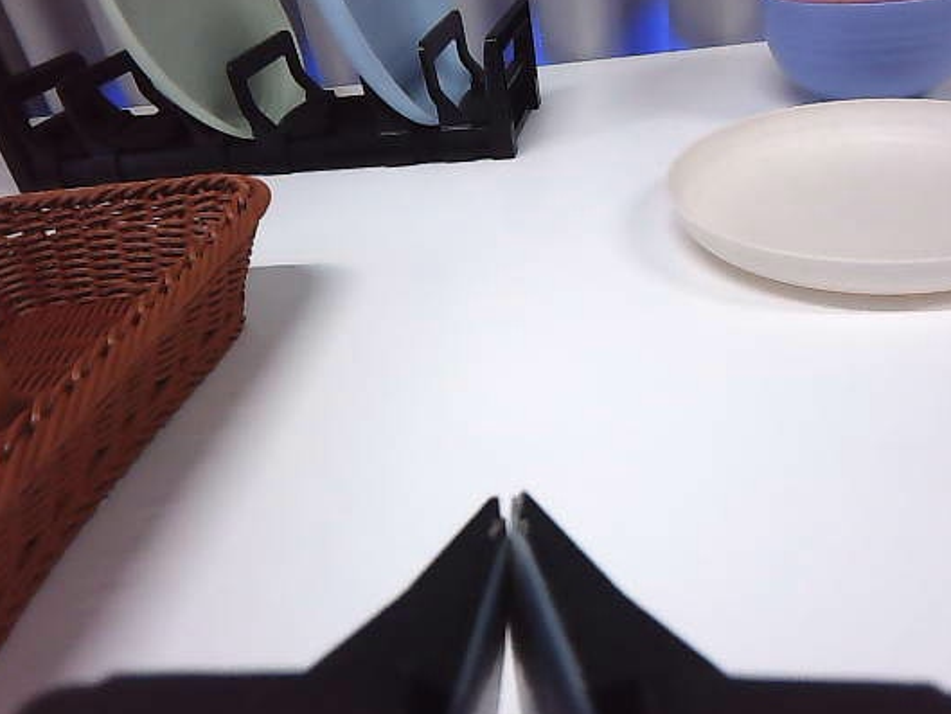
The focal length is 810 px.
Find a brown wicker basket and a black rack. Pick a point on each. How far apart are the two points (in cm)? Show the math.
Brown wicker basket: at (106, 290), depth ≈ 43.0 cm
Black rack: at (94, 142), depth ≈ 64.3 cm
Gap in the image plane ≈ 17.7 cm
Depth gap = 64.3 - 43.0 = 21.3 cm
Total distance = √(gap in the image plane² + depth gap²) = √(17.7² + 21.3²) = 27.7 cm
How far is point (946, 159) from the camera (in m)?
0.443
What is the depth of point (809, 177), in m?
0.457
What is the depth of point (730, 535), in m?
0.258
